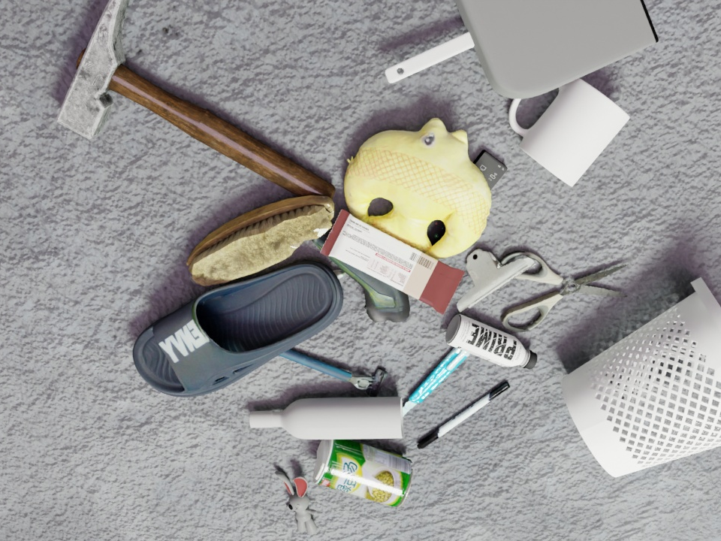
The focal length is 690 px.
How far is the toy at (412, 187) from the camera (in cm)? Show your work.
Edge pixels: (343, 190), (491, 190)
True size parallel to the image plane ≈ 16.2 cm
Size in the image = 491 - 343 = 148 px
Distance from the camera = focal length * true size / size in the image = 690 * 16.2 / 148 = 75.5 cm
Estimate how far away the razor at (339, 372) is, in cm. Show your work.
Edge pixels: (290, 349), (379, 388)
True size parallel to the image plane ≈ 12.4 cm
Size in the image = sqrt((379 - 290)^2 + (388 - 349)^2) = 97 px
Distance from the camera = focal length * true size / size in the image = 690 * 12.4 / 97 = 88.2 cm
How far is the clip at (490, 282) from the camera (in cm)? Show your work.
Edge pixels: (457, 309), (533, 259)
True size parallel to the image plane ≈ 10.9 cm
Size in the image = sqrt((533 - 457)^2 + (309 - 259)^2) = 91 px
Distance from the camera = focal length * true size / size in the image = 690 * 10.9 / 91 = 82.6 cm
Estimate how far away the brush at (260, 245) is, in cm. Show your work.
Edge pixels: (188, 270), (333, 204)
True size parallel to the image plane ≈ 18.1 cm
Size in the image = sqrt((333 - 188)^2 + (270 - 204)^2) = 159 px
Distance from the camera = focal length * true size / size in the image = 690 * 18.1 / 159 = 78.5 cm
